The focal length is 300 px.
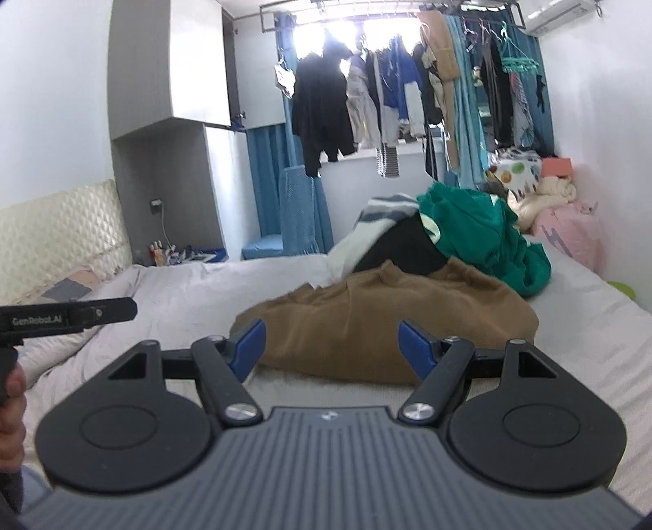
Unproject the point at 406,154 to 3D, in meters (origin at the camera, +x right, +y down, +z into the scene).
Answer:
(0.626, -0.883, 2.396)

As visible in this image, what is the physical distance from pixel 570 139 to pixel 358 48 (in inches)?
60.94

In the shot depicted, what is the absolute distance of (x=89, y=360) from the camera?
590 millimetres

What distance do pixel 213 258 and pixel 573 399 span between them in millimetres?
1888

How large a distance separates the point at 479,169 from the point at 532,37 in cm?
140.3

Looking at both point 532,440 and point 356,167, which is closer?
point 532,440

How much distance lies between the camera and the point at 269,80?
2.243m

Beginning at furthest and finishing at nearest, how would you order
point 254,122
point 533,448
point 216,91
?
point 254,122 → point 216,91 → point 533,448

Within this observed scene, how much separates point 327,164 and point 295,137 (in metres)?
0.359

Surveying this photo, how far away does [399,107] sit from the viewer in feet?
4.756

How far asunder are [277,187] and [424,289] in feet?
7.497

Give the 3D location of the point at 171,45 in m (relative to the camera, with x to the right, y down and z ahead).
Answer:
(-0.898, -1.195, 1.207)

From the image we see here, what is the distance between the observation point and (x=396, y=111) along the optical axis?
5.680 feet

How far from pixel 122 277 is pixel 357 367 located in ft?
3.591

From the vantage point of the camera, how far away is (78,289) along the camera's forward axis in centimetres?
95.2

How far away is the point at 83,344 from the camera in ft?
2.250

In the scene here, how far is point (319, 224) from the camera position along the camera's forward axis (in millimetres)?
2505

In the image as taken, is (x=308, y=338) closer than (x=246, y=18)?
Yes

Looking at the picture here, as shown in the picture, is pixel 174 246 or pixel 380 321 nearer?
pixel 380 321

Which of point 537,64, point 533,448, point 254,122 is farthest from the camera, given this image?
point 254,122

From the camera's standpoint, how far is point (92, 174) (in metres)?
1.299

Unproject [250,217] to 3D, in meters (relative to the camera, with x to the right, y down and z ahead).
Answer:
(-0.673, -0.356, 2.443)

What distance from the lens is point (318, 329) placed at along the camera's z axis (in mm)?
495
